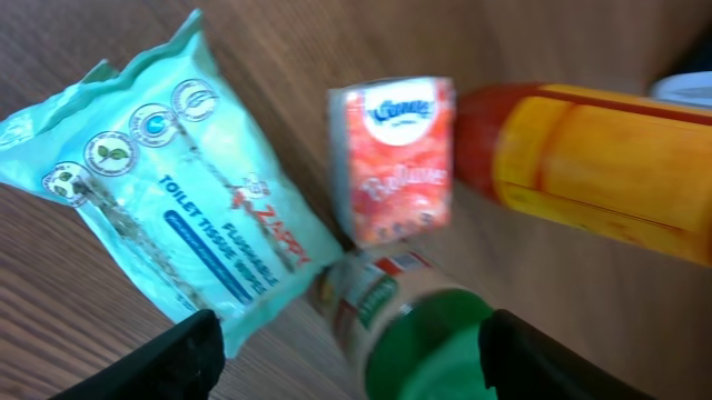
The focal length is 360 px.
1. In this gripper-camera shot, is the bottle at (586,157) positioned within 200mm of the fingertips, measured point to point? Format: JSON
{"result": true}
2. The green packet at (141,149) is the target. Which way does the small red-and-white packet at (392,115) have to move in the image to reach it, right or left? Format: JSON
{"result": "left"}
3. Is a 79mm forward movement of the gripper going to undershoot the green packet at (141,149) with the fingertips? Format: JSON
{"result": false}
